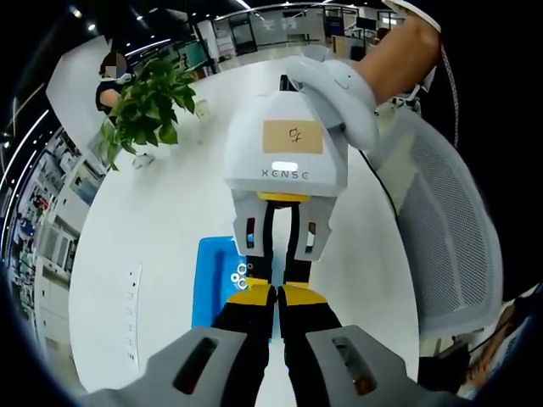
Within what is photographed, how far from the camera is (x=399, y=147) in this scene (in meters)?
0.31

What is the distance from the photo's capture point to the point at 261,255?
0.15 m

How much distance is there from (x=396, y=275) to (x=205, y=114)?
788 mm

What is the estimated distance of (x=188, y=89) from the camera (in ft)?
1.30

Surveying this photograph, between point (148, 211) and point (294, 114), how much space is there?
0.51 meters

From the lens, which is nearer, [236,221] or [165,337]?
[236,221]

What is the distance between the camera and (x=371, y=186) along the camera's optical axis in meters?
0.34

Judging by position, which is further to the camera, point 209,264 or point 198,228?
point 198,228

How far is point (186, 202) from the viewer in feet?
1.34

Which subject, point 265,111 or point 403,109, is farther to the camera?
point 403,109

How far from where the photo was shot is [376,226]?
0.968 ft

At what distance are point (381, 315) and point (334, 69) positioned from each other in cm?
31.7

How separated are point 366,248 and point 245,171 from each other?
0.920 feet

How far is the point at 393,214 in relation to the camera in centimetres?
30.1

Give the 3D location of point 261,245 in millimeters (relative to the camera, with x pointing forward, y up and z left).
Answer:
(148, -35, 12)

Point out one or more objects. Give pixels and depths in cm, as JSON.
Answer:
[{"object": "shallow blue plastic container", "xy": [211, 280], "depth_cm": 28.1}, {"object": "small silvery metal washers", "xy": [238, 276], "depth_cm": 28.7}]

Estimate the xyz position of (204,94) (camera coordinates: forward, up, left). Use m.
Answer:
(0.894, 0.680, 0.441)

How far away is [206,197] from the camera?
406 mm
